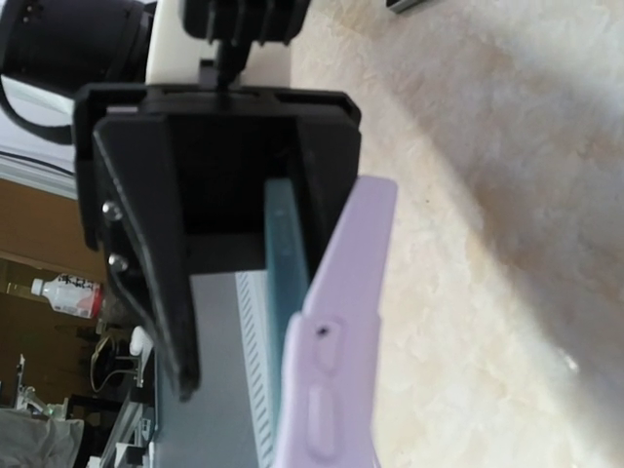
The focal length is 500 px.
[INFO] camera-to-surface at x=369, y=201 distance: 12.5 centimeters.
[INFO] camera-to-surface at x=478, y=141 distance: 24.2 centimeters.
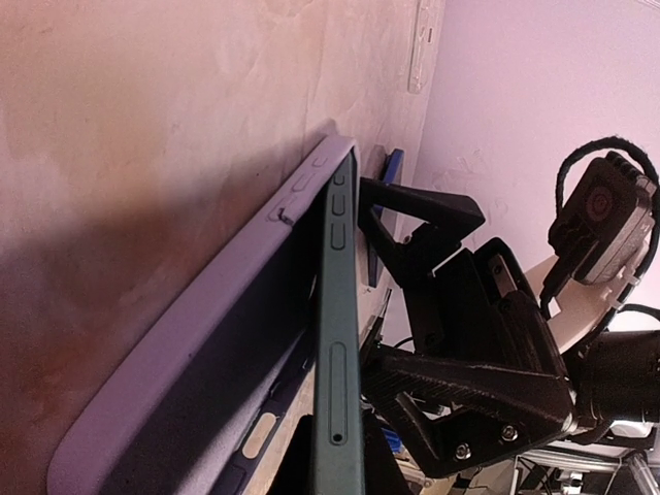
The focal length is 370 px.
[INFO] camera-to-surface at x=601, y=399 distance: 15.1 centimeters.
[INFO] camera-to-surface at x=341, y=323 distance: 7.6 centimeters.
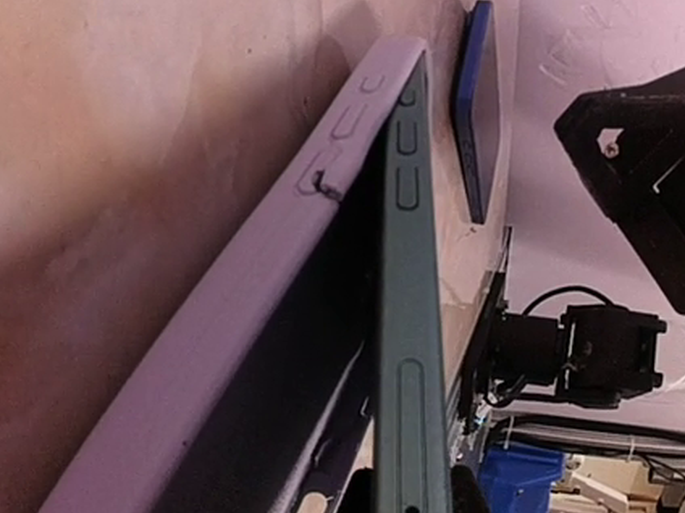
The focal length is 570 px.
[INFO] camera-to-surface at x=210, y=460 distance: 6.7 centimeters.
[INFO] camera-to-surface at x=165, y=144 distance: 7.4 centimeters.
